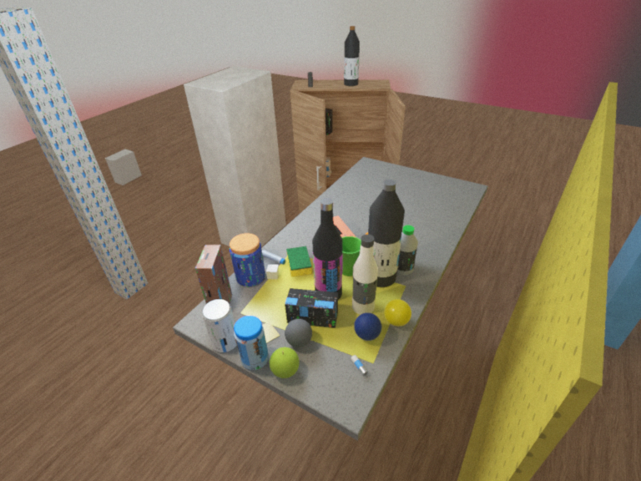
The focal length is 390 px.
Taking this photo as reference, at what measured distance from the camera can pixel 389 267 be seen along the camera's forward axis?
41.08 inches

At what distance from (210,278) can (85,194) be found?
136.5cm

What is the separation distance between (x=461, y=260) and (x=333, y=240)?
5.959 ft

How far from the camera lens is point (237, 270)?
107.0cm

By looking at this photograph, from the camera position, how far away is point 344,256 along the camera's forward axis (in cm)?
107.2

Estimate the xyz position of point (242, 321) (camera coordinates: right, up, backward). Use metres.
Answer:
(-0.172, -0.178, -0.849)

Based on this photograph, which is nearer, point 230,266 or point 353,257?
point 353,257

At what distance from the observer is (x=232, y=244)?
1.046 metres

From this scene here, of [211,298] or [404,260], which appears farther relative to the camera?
[404,260]

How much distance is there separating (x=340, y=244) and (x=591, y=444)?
59.21 inches

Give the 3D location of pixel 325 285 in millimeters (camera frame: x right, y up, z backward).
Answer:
(12, -117, -1006)

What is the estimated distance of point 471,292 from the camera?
7.516 feet

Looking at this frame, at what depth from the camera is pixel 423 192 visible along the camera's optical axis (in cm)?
148.1

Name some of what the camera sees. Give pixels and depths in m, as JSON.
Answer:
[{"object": "bottle", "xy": [365, 277], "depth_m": 0.928}, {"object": "jar", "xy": [251, 342], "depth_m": 0.827}, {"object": "ball", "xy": [397, 312], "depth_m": 0.939}]

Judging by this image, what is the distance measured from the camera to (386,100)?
2.461 meters

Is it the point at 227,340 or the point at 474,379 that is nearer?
the point at 227,340

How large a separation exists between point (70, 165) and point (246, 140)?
879 mm

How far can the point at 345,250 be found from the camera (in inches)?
44.86
